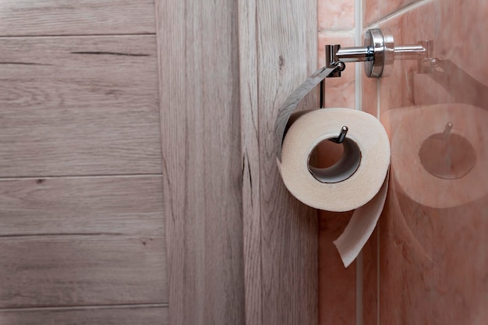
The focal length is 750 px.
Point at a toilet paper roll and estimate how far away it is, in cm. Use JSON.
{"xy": [343, 175], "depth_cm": 66.4}
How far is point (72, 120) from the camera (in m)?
0.808
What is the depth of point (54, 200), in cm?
81.6
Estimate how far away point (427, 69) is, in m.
0.562
